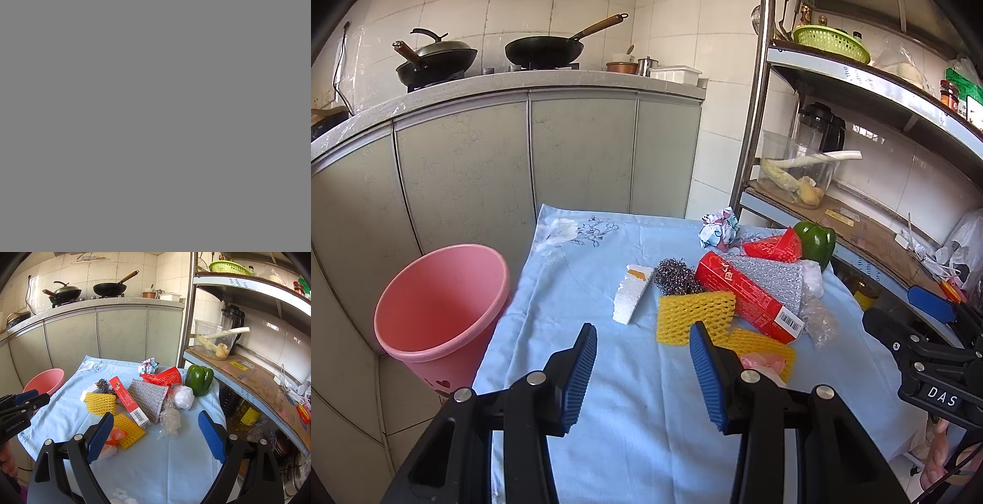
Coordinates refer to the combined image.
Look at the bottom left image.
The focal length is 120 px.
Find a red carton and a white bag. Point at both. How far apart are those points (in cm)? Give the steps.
Red carton: pixel (129, 400), depth ≈ 24.1 cm
White bag: pixel (183, 395), depth ≈ 27.4 cm
Difference across the image ≈ 12.1 cm
Depth difference = 27.4 − 24.1 = 3.3 cm
Total distance = √(difference across the image² + depth difference²) = √(12.1² + 3.3²) = 12.5 cm
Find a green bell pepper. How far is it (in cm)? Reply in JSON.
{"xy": [200, 379], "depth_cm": 30.5}
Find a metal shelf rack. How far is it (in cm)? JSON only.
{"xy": [228, 380], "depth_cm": 40.6}
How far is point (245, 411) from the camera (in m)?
0.54
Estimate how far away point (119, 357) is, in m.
0.91
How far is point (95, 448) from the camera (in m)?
0.07
